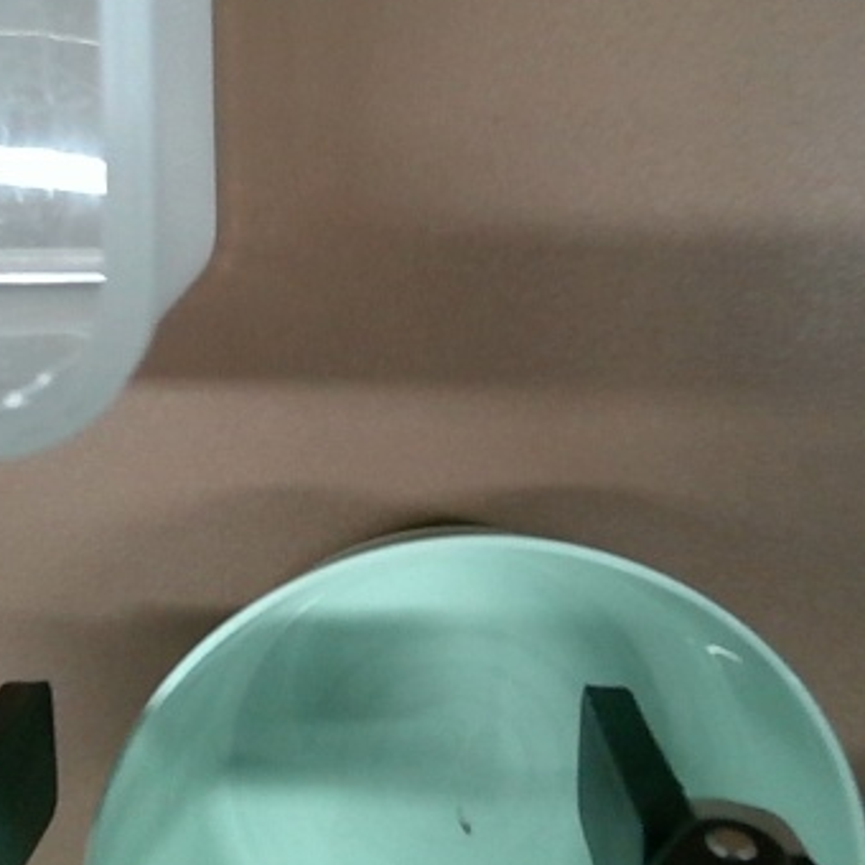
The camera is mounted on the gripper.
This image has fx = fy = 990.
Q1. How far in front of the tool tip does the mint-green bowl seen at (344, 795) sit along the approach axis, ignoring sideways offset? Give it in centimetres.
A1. Roughly 2.2 centimetres

